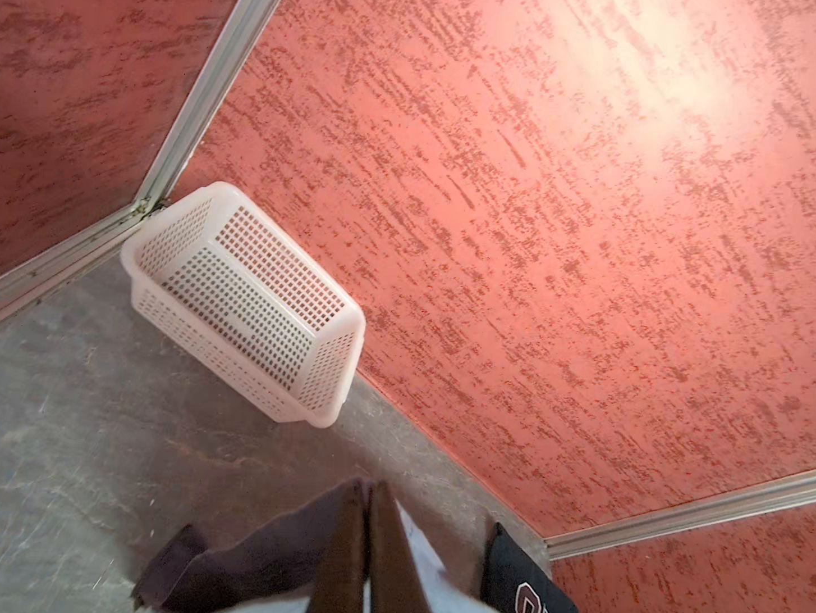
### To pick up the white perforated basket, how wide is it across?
25.3 centimeters.

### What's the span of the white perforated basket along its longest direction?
35.9 centimeters.

